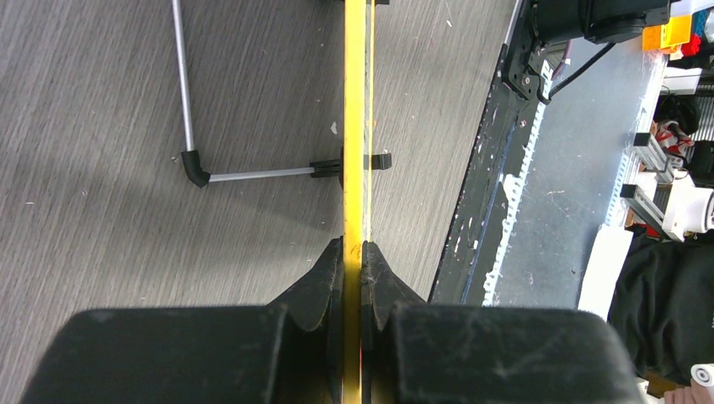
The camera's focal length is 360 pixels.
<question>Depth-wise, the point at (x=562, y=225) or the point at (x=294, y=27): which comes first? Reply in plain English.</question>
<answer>That's the point at (x=294, y=27).</answer>
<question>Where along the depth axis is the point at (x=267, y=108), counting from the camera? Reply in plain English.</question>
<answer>It's 10.9 inches away.</answer>
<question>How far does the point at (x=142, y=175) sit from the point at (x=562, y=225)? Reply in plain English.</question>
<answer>About 24.4 inches.</answer>
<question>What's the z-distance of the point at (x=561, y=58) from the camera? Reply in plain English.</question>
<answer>Maybe 21.0 inches.</answer>
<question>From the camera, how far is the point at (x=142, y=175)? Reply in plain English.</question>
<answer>Roughly 9.2 inches from the viewpoint.</answer>
